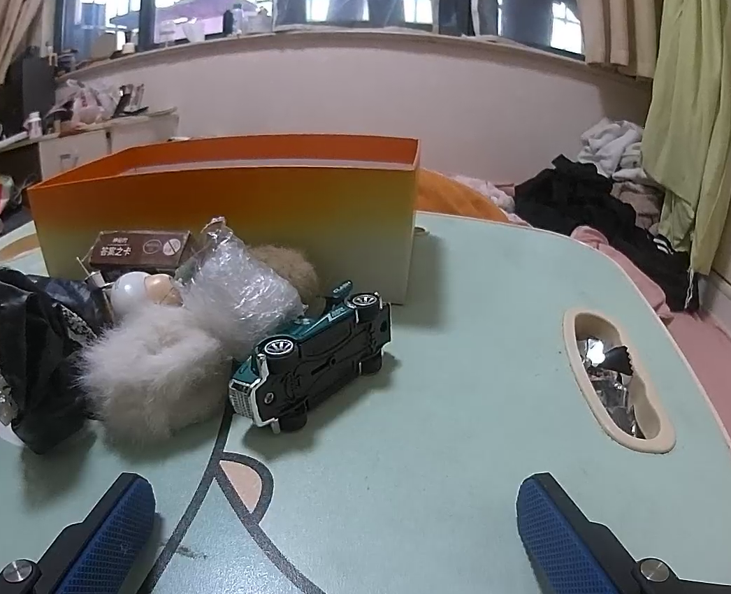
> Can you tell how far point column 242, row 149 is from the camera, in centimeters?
About 31.2 cm
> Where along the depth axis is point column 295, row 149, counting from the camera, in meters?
About 0.309 m
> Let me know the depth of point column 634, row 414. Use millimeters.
About 160 mm
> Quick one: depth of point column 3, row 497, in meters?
About 0.094 m
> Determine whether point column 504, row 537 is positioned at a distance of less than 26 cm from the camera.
Yes
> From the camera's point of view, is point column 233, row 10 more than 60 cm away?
Yes
